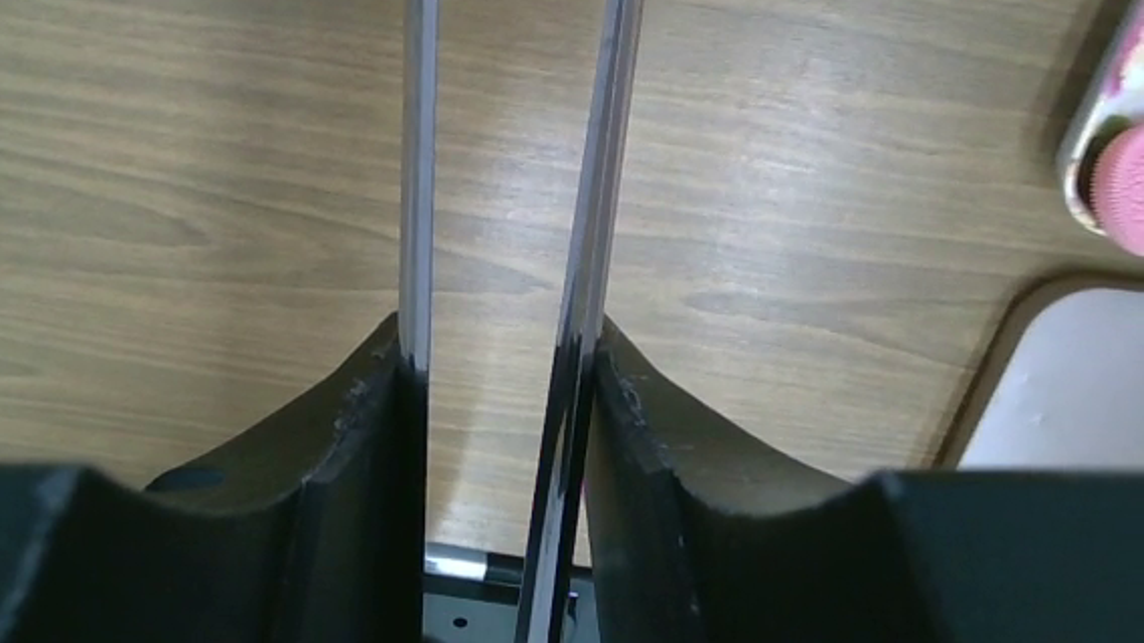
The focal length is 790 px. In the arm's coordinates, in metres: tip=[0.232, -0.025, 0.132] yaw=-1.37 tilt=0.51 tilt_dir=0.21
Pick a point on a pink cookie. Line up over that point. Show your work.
Pink cookie: at (1106, 178)
Going straight down, the gripper lands at: (504, 153)
Error right in the picture ≈ 0.194 m
Error up in the picture ≈ -0.006 m
Picture right, in the arm's axes = (cos(yaw), sin(yaw)) = (cos(-1.37), sin(-1.37)) = (0.199, -0.980)
Picture up, in the arm's axes = (-sin(yaw), cos(yaw)) = (0.980, 0.199)
Move = error right * picture right + error up * picture up = 0.194 * (0.199, -0.980) + (-0.006) * (0.980, 0.199) = (0.033, -0.191) m
Goal = tip + move = (0.232, -0.025) + (0.033, -0.191) = (0.265, -0.216) m
Distance to move = sqrt(0.033^2 + (-0.191)^2) = 0.194 m
Lined up before moving (within 0.02 m)? 0.194 >= 0.02, so no
